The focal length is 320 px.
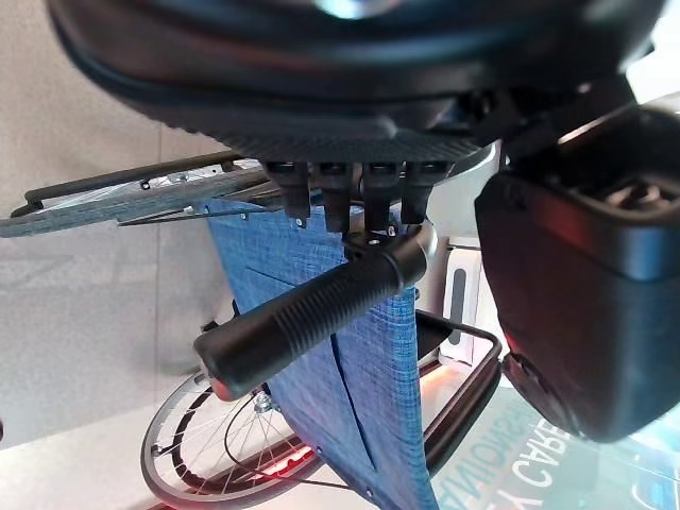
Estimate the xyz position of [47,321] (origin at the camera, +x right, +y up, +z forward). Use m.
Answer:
(-0.636, -0.114, 0.653)

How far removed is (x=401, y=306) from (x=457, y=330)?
617mm

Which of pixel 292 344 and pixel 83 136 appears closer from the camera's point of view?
pixel 292 344

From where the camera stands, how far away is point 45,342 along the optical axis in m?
0.654

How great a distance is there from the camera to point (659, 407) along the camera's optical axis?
0.063 metres

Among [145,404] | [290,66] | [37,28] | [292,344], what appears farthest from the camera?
[145,404]

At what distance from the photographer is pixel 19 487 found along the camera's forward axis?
63.4 cm

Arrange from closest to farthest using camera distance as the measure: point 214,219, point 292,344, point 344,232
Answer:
point 292,344 → point 344,232 → point 214,219

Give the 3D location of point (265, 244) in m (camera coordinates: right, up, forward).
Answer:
(-0.110, 0.026, 0.386)

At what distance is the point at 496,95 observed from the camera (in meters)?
0.054

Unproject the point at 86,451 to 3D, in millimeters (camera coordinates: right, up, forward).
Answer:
(-614, -420, 720)

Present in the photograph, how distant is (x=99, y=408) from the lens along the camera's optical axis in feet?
2.411

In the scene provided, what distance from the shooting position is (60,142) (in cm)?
62.5

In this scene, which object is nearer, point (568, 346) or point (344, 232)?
point (568, 346)

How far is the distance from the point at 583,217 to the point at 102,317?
0.917m

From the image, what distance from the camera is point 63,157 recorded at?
632mm

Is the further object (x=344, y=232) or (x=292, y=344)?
(x=344, y=232)

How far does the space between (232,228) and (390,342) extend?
28.3 centimetres

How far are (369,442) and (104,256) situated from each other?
70.4cm

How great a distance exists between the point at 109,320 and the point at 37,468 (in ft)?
1.078

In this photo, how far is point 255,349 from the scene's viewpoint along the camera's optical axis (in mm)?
104

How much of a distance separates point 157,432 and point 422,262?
835 millimetres

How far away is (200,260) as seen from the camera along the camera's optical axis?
877mm
